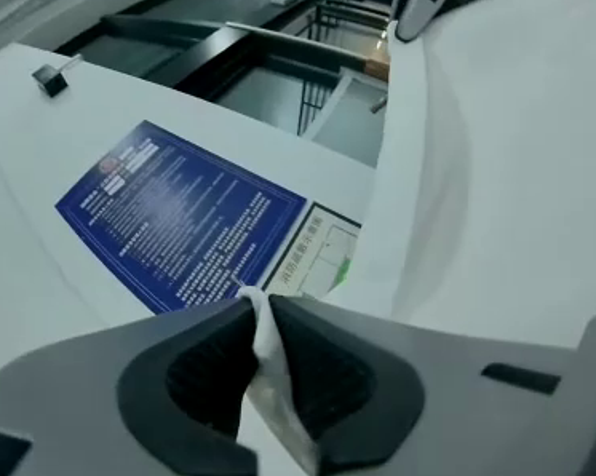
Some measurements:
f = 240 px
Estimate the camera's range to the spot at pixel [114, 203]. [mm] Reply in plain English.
I'd say 395 mm.
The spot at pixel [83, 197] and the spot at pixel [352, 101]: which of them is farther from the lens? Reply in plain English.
The spot at pixel [352, 101] is further away.
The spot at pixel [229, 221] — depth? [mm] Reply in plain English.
Looks like 410 mm.
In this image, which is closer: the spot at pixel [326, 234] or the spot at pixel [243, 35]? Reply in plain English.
That would be the spot at pixel [326, 234].
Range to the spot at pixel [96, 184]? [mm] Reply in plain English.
405 mm from the camera.
